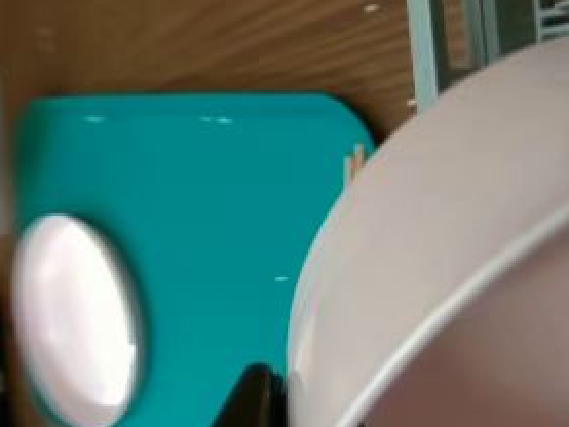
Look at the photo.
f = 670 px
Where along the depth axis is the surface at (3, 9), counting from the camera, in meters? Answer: Approx. 0.654 m
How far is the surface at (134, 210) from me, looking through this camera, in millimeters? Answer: Approx. 534 mm
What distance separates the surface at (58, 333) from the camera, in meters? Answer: Approx. 0.637 m
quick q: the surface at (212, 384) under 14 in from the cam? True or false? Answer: False
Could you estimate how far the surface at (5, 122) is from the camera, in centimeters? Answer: Approx. 67.2 cm
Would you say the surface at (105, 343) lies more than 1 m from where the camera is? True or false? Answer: False
